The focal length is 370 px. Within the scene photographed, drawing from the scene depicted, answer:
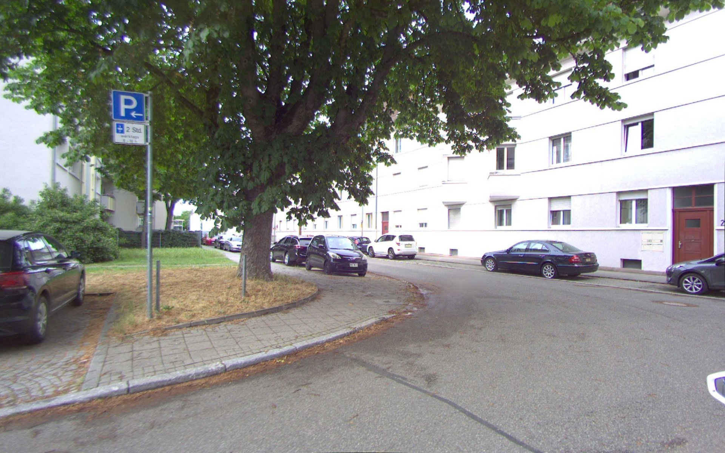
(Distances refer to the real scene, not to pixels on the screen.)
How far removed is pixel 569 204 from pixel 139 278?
17889 millimetres

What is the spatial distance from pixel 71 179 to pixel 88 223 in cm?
910

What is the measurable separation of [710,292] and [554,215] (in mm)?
9376

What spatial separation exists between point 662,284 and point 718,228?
3930 millimetres

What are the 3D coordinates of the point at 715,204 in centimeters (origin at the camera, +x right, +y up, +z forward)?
(1257, 86, 1335)

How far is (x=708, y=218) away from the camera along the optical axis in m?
13.5

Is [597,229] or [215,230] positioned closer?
[215,230]

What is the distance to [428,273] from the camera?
14.1m

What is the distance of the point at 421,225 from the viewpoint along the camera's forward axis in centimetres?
2795

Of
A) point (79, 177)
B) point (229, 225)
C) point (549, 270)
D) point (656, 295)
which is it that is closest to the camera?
point (229, 225)

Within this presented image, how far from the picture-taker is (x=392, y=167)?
102 ft

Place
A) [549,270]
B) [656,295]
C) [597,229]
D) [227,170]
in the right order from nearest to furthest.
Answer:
[227,170] → [656,295] → [549,270] → [597,229]

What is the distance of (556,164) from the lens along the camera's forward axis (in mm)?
18553

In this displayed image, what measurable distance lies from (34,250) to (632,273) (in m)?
17.5

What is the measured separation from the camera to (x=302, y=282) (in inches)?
342

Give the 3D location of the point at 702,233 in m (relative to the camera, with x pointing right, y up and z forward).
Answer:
(12.50, -0.14, 13.79)

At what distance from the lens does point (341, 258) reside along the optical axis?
13.7 metres

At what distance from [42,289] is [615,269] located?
60.1 ft

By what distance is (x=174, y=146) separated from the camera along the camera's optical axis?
11.3 m

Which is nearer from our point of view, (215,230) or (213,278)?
(215,230)

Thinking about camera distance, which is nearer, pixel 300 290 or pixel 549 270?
pixel 300 290

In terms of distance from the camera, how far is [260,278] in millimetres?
8331

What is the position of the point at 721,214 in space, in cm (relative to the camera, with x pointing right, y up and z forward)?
(1267, 49, 1323)
